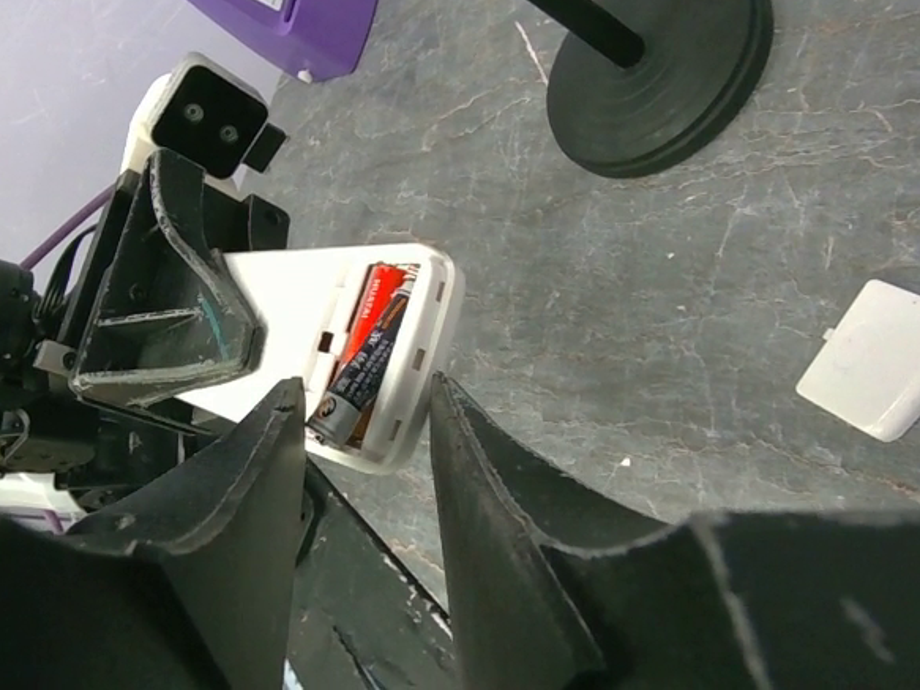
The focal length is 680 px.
Tell me whether the jaws would still fall short of the small white cover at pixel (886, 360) once pushed 100 mm along their axis.
Answer:
no
How far is it from the fingertips to the batteries? Tell me briefly.
Answer:
That's about 12 mm.
Does the end effector have to travel left to line up with the remote control?
Answer:
yes
I need the approach-axis distance from the fingertips to the remote control. Tell me briefly.
Answer:
35 mm from the fingertips.
L/R offset to the small white cover from the tips? Tell me briefly.
Answer:
It's 178 mm to the right.
